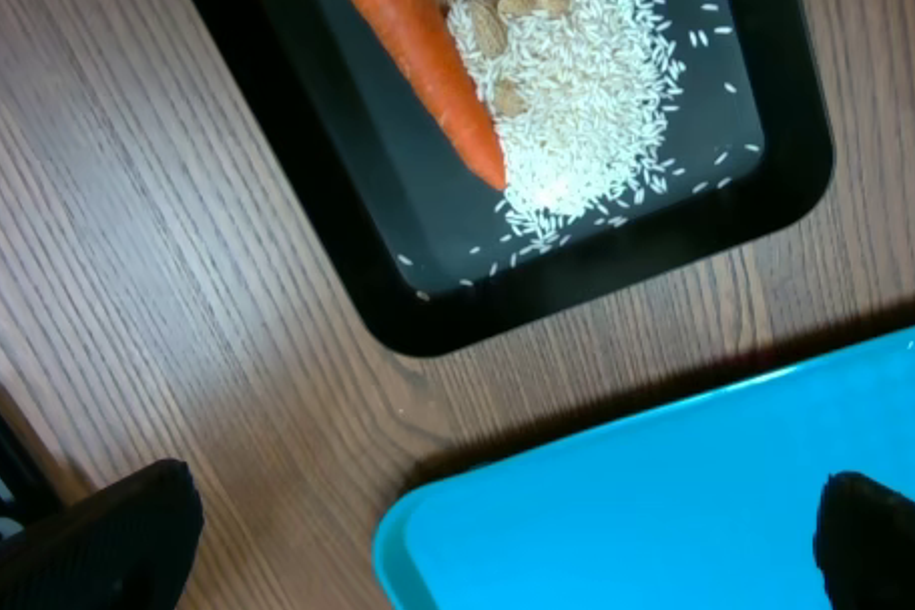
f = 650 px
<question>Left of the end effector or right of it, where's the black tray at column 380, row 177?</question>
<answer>Left</answer>
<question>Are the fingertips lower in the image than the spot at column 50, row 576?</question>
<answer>No</answer>
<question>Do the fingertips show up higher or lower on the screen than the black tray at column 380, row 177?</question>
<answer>Lower</answer>
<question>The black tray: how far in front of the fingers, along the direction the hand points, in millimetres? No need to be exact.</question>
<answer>191 mm</answer>
